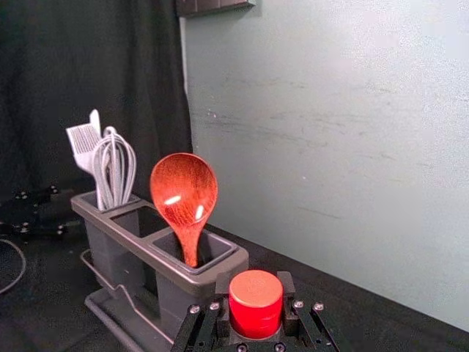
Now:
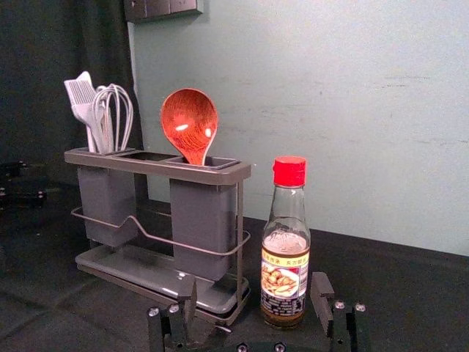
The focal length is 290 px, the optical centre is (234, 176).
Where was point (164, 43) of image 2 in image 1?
[214, 40]
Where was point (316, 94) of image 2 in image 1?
[381, 105]
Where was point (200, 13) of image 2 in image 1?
[252, 5]
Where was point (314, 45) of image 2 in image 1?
[385, 43]
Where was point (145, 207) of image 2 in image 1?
hidden
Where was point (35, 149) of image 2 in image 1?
hidden
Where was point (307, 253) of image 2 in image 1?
out of view
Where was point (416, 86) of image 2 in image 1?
out of view
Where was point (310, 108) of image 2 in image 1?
[372, 121]
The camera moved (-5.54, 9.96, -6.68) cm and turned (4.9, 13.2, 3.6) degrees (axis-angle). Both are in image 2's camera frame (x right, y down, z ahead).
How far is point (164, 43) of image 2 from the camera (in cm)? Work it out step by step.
Match in image 1: (214, 40)
Lens distortion: small
With the camera's turn undone = (214, 40) rotated by (-4.9, -13.2, -3.6) degrees = (139, 67)
Disparity in x = 139 − 164 = -25 px
Pixels from centre = 139 − 234 = -95 px
Depth = (focal length × move right − pixels from centre × move ahead) ÷ disparity = (290 × (-5.54) − (-95) × (-6.68)) ÷ (-25) = (-1606.6 − 634.6) ÷ (-25) = -2241.2 ÷ (-25) = 89.6 cm
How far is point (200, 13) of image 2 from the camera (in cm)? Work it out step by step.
Match in image 1: (252, 5)
Lens distortion: small
With the camera's turn undone = (252, 5) rotated by (-4.9, -13.2, -3.6) degrees = (176, 36)
Disparity in x = 176 − 200 = -24 px
Pixels from centre = 176 − 234 = -58 px
Depth = (focal length × move right − pixels from centre × move ahead) ÷ disparity = (290 × (-5.54) − (-58) × (-6.68)) ÷ (-24) = (-1606.6 − 387.44) ÷ (-24) = -1994.04 ÷ (-24) = 83.1 cm
